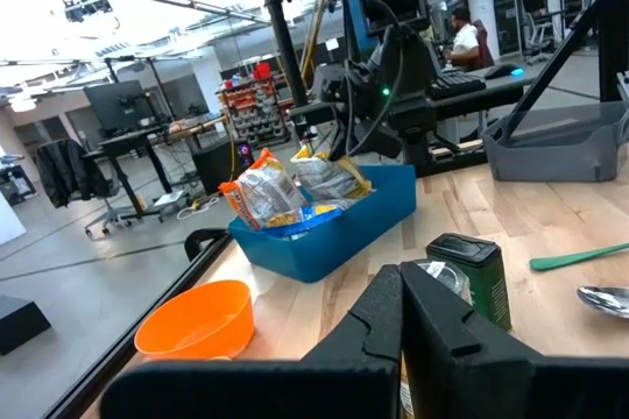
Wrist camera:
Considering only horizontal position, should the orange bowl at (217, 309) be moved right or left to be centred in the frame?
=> right
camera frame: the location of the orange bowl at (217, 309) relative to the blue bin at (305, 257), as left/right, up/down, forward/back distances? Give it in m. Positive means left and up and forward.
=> [+0.100, -0.057, -0.026]
